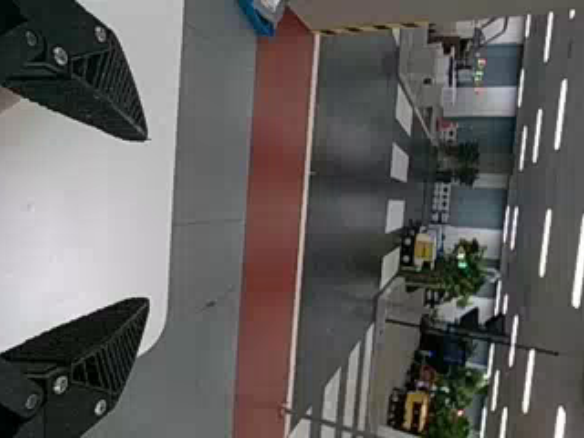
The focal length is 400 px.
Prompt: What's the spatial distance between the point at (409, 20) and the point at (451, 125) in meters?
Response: 11.70

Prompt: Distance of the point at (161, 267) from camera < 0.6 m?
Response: yes

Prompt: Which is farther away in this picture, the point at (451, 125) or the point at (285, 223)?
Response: point at (451, 125)

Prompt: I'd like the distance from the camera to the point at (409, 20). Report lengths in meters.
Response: 2.46

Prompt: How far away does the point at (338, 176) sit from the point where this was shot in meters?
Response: 3.77

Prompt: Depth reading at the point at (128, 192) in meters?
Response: 0.39

